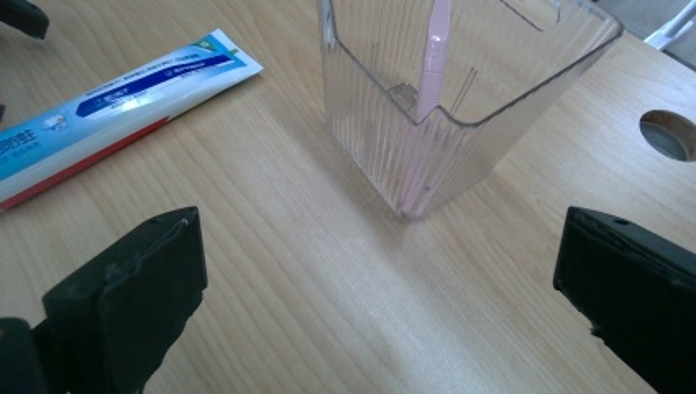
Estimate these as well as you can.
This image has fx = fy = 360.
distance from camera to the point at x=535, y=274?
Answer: About 8.5 in.
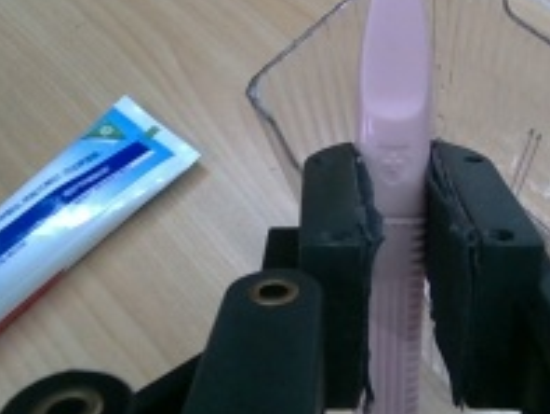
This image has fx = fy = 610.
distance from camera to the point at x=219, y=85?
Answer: About 12.7 in.
